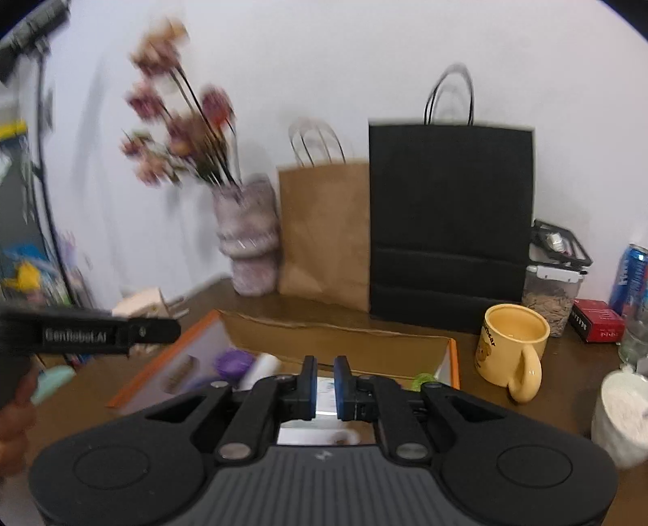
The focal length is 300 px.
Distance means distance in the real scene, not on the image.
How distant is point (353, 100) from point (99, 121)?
1051mm

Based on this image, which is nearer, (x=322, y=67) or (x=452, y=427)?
(x=452, y=427)

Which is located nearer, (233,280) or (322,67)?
(322,67)

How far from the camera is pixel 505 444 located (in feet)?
0.17

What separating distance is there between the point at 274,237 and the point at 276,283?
0.340 ft

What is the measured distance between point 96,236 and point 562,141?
165.4cm

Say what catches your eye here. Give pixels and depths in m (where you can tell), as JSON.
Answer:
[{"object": "adapter", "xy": [148, 306], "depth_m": 0.182}, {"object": "white bowl", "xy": [620, 417]}, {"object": "white bottle", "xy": [261, 368]}, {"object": "purple lid", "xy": [233, 362], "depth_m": 0.387}, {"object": "yellow mug", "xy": [512, 348], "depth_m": 0.299}]

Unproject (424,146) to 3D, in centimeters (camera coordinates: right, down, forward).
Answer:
(13.9, -20.4, 37.2)

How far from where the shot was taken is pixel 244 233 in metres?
0.56

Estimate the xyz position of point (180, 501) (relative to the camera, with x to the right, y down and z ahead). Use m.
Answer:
(-0.024, 0.036, 0.038)

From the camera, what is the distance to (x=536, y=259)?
365 mm

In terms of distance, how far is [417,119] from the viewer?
0.44 metres

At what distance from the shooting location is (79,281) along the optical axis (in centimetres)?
134.7

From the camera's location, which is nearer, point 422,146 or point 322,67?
point 422,146

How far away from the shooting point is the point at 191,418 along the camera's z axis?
66 mm

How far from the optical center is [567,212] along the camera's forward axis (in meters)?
0.39

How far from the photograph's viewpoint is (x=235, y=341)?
43.9cm

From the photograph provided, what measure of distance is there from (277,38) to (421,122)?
1.272 feet
